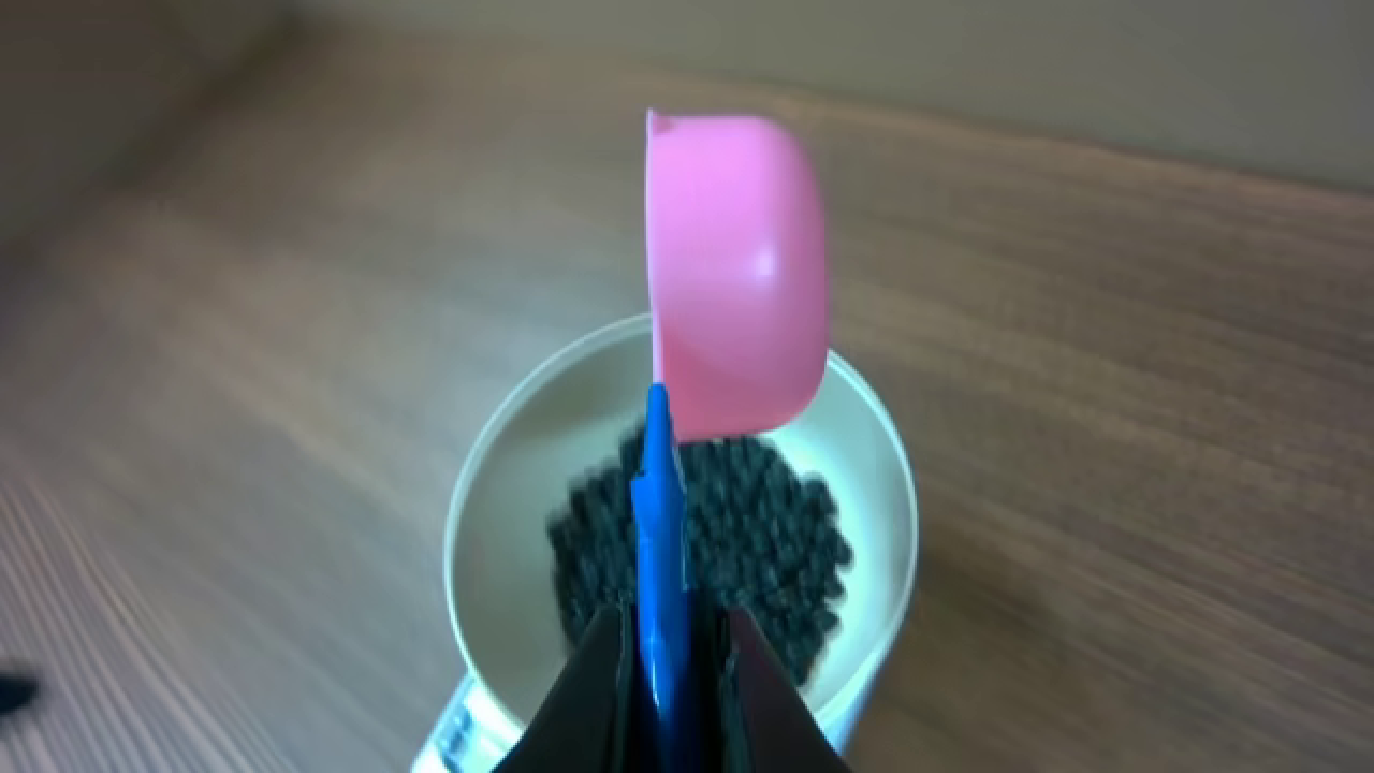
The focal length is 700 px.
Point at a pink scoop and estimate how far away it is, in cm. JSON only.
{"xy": [733, 200], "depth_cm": 12.9}
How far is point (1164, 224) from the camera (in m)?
0.360
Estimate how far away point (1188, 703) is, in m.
0.259
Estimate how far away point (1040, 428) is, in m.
0.324
